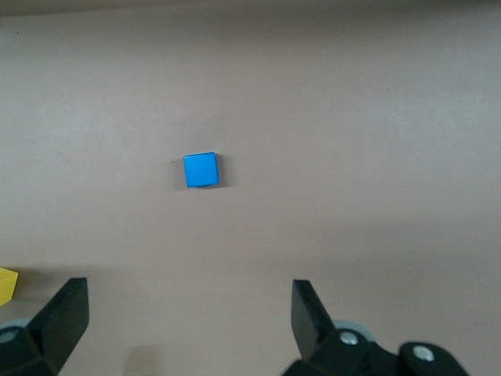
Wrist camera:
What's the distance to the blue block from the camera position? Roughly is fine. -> 537 millimetres
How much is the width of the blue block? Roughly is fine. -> 53 millimetres
